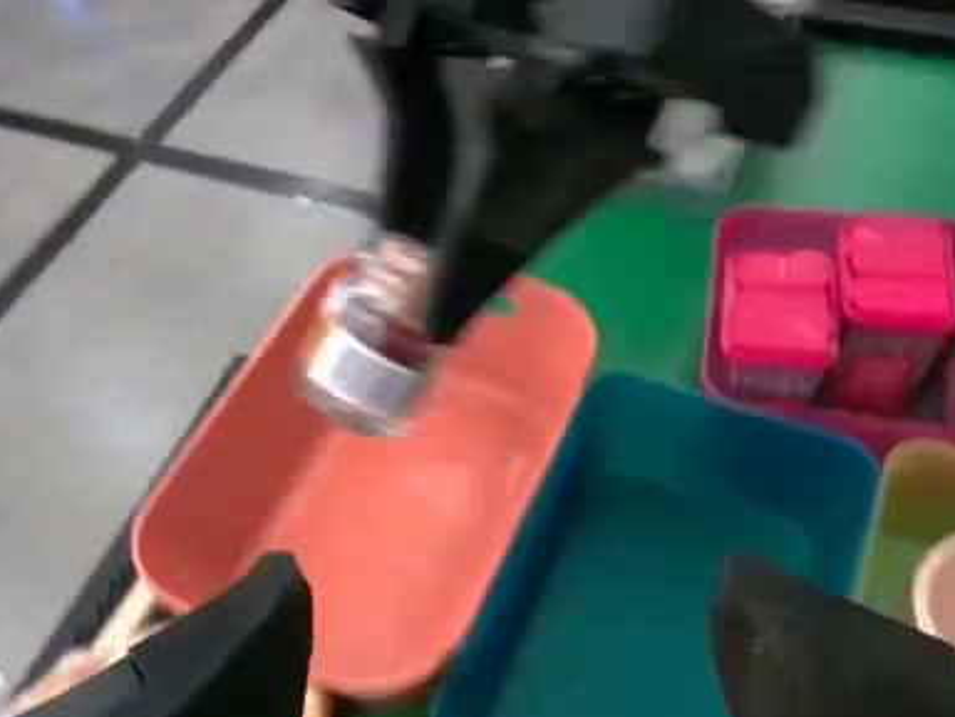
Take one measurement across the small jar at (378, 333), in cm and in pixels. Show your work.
True span ≈ 6.2 cm
Edge pixels: (346, 426), (411, 241)
Apparent span = √((411 − 346)² + (426 − 241)²) = 196 px
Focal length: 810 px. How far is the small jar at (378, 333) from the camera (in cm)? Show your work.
Depth = focal length × true span / apparent span = 810 × 6.2 / 196 = 25.6 cm
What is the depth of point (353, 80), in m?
2.05
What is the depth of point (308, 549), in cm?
43.9
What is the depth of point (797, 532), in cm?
38.8
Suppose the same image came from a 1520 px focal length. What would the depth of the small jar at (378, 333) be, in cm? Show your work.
Depth = focal length × true span / apparent span = 1520 × 6.2 / 196 = 48.1 cm
